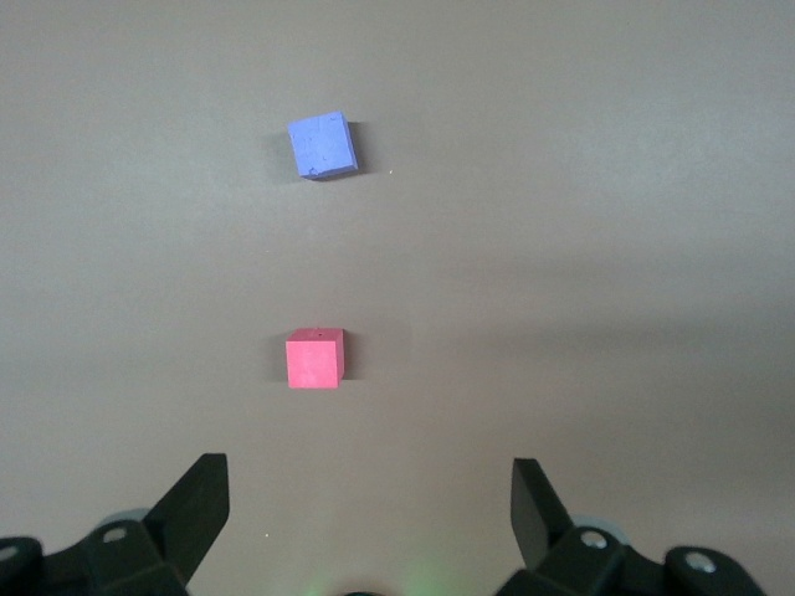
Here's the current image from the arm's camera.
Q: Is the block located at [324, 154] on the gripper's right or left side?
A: Left
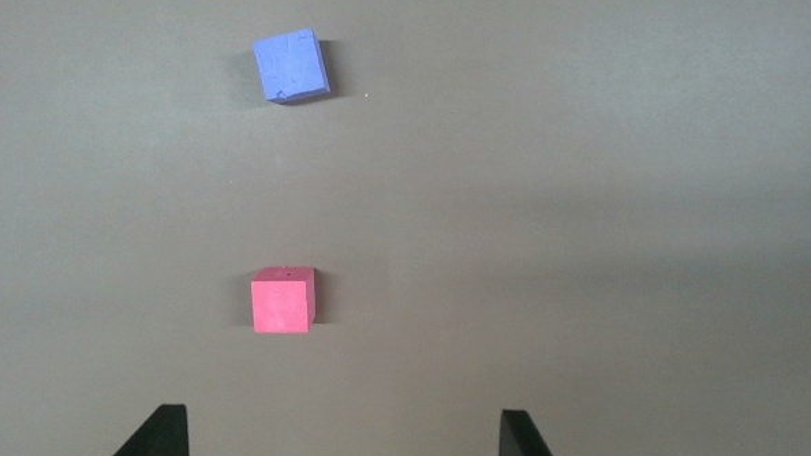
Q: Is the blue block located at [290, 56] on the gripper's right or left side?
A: Left
